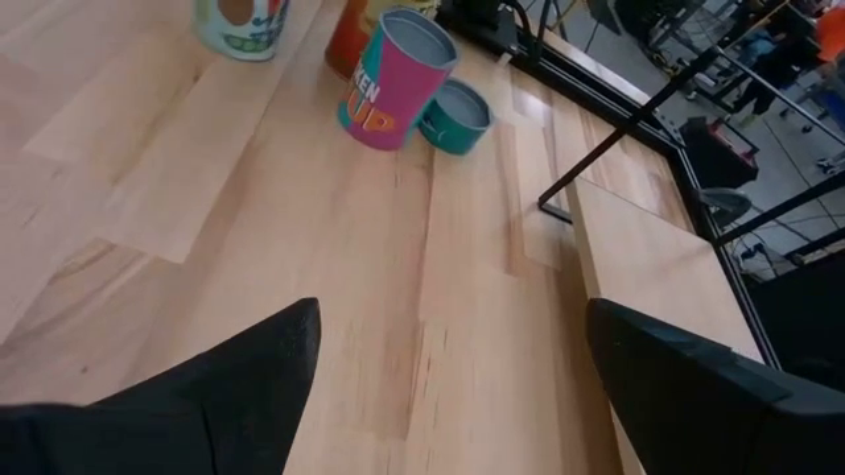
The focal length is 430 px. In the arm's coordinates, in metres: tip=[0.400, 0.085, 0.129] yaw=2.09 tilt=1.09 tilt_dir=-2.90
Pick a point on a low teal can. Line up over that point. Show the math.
Low teal can: pixel (458, 116)
Going straight down, the gripper lands at: (303, 436)
Error right in the picture ≈ 0.083 m
Error up in the picture ≈ 0.264 m
Picture right, in the arm's axes = (cos(yaw), sin(yaw)) = (cos(2.09), sin(2.09)) = (-0.496, 0.868)
Picture up, in the arm's axes = (-sin(yaw), cos(yaw)) = (-0.868, -0.496)
Move = error right × picture right + error up × picture up = 0.083 × (-0.496, 0.868) + 0.264 × (-0.868, -0.496) = (-0.270, -0.059) m
Goal = tip + move = (0.400, 0.085) + (-0.270, -0.059) = (0.130, 0.026) m
Distance to move = √((-0.270)² + (-0.059)²) = 0.276 m
Lined up already (within 0.02 m)? 0.276 ≥ 0.02, so no
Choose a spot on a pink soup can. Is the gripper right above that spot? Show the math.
Pink soup can: pixel (390, 79)
Going straight down, the gripper lands at: (303, 436)
Error right in the picture ≈ 0.005 m
Error up in the picture ≈ 0.220 m
Picture right, in the arm's axes = (cos(yaw), sin(yaw)) = (cos(2.09), sin(2.09)) = (-0.496, 0.868)
Picture up, in the arm's axes = (-sin(yaw), cos(yaw)) = (-0.868, -0.496)
Move = error right × picture right + error up × picture up = 0.005 × (-0.496, 0.868) + 0.220 × (-0.868, -0.496) = (-0.193, -0.105) m
Goal = tip + move = (0.400, 0.085) + (-0.193, -0.105) = (0.207, -0.020) m
Distance to move = √((-0.193)² + (-0.105)²) = 0.220 m
Lined up (within 0.02 m)? 0.220 ≥ 0.02, so no
